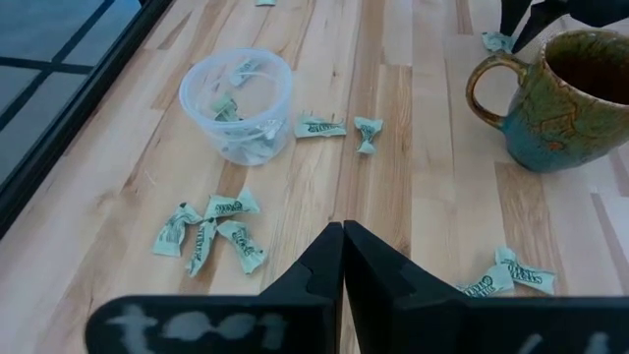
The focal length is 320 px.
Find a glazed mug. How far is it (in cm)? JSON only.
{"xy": [564, 124], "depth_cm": 26.1}
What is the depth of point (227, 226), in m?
0.303
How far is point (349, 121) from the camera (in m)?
0.377
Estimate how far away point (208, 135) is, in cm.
29.9
